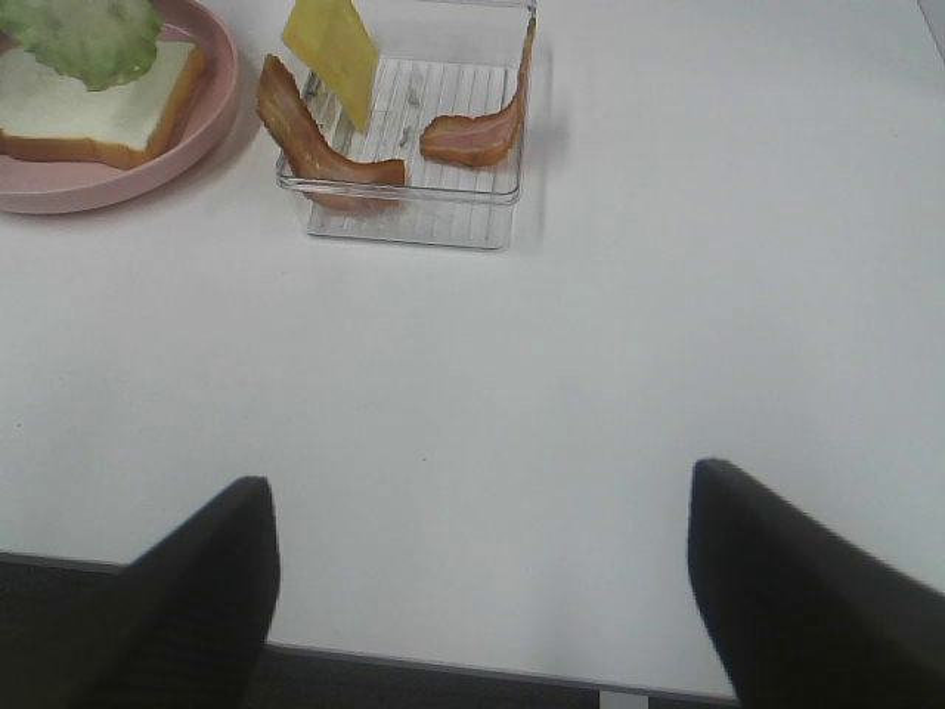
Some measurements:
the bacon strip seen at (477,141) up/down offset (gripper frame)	Up 0.7 in
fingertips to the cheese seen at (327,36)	15.8 in
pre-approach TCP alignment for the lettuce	Left 8.3 in; up 2.8 in
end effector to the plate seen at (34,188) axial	13.7 in
